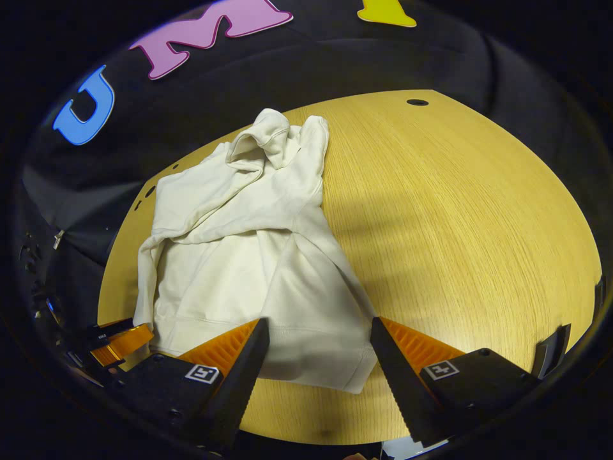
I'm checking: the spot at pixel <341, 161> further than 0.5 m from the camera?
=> No
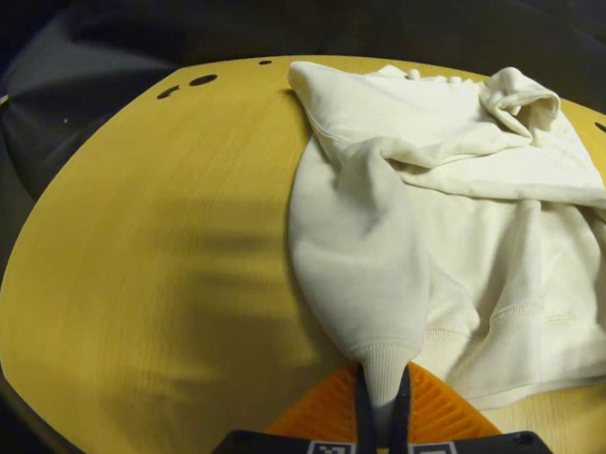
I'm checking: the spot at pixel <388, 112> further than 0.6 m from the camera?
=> No
